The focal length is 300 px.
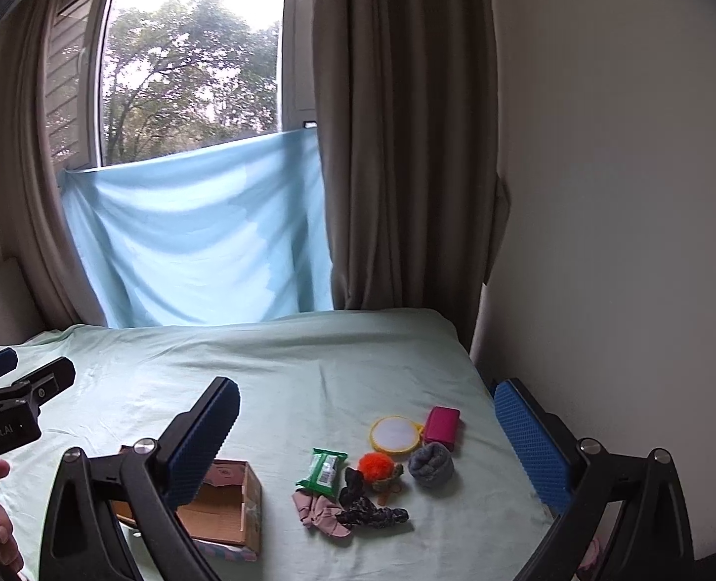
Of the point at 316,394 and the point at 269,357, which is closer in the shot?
the point at 316,394

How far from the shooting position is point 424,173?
2.605ft

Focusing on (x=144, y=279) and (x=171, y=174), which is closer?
(x=171, y=174)

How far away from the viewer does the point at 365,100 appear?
647 millimetres

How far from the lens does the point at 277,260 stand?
105.9cm

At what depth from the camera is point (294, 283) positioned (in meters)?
1.115

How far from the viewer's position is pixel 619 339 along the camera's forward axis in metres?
0.413

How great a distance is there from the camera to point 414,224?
2.853ft

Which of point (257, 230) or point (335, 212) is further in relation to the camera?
point (257, 230)

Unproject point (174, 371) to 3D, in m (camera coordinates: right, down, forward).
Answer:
(-0.524, 0.229, 0.727)

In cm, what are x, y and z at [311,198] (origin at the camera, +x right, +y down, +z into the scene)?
(-15.6, -30.3, 96.1)

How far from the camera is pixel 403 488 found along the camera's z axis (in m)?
0.464

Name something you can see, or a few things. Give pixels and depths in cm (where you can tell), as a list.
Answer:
- white wall [635,205]
- orange pompom [376,464]: 46.5 cm
- grey rolled sock [430,464]: 44.9 cm
- black scrunchie [372,516]: 39.1 cm
- round yellow-rimmed mirror [394,434]
- pink cloth [322,509]: 40.8 cm

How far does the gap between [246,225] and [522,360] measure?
0.986m

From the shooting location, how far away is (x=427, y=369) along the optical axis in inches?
28.68

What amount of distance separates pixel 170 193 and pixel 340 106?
66.1 centimetres

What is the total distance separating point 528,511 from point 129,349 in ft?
3.862

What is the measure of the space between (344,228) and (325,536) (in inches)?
29.09
